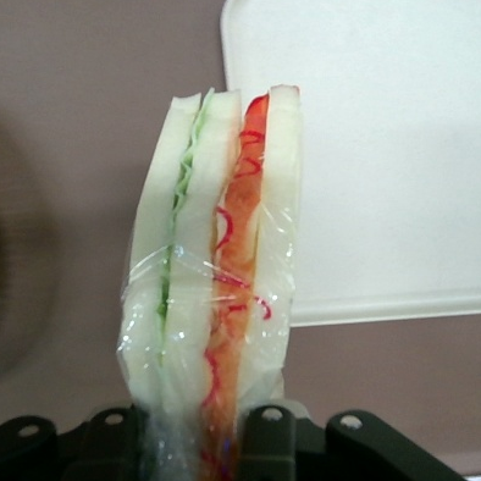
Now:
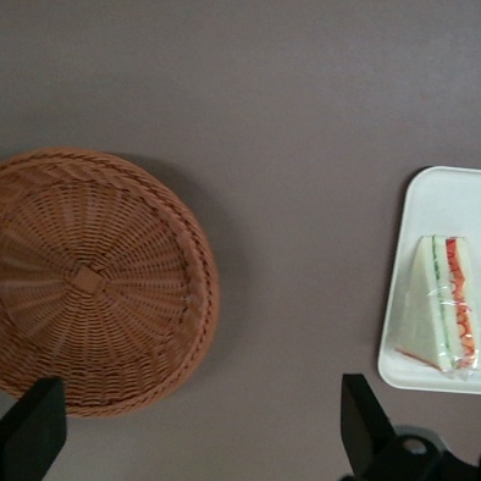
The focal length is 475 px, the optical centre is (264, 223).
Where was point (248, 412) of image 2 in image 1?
[104, 391]
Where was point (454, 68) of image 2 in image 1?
out of view
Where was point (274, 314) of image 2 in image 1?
[97, 251]
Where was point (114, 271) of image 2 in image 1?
out of view
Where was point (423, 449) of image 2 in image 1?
on the gripper
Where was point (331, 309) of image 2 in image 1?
hidden
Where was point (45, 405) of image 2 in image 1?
on the gripper
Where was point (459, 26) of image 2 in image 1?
out of view
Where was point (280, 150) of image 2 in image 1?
[36, 10]
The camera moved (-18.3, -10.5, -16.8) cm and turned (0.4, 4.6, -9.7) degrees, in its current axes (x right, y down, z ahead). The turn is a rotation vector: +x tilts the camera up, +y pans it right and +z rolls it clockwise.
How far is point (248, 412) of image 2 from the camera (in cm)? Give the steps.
Same point in image 1: (104, 391)
Lens distortion: small
Without the rotation = (104, 391) rotated by (-0.4, -4.6, 9.7) degrees = (32, 367)
Disparity in x = 32 - 248 = -216 px
Pixels from centre = 32 - 264 = -232 px
Depth = (focal length * move right - pixels from centre * move ahead) / disparity = (475 * (-18.3) - (-232) * (-16.8)) / (-216) = (-8692.5 - 3897.6) / (-216) = -12590.1 / (-216) = 58.3 cm
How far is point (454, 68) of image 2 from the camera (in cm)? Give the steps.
Same point in image 1: out of view, so can't triangulate
Depth by eye: about 48.1 cm
